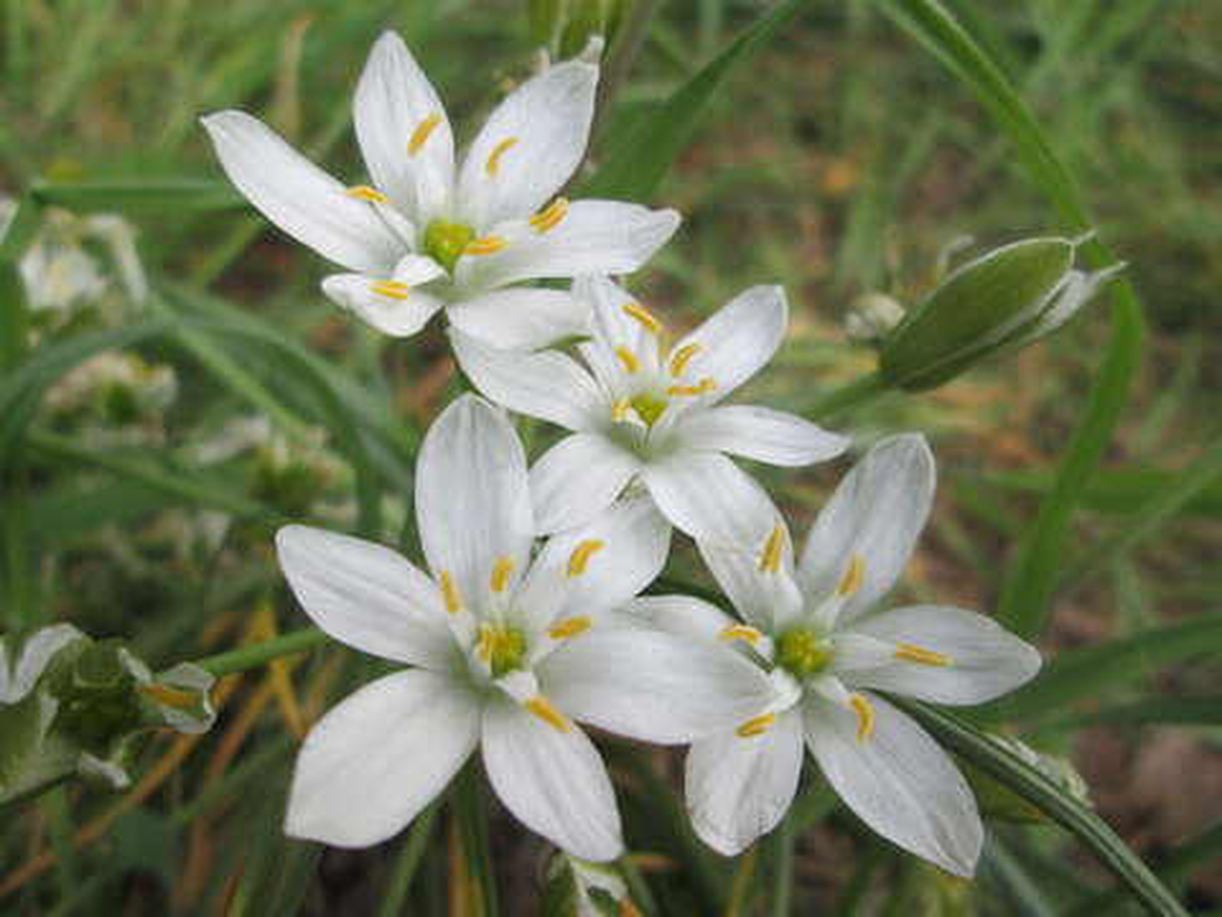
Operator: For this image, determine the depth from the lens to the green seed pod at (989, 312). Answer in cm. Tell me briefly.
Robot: Approximately 15 centimetres.
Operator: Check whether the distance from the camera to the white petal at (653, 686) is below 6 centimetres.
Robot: no
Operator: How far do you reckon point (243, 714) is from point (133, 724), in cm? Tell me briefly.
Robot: Roughly 6 centimetres in a straight line.
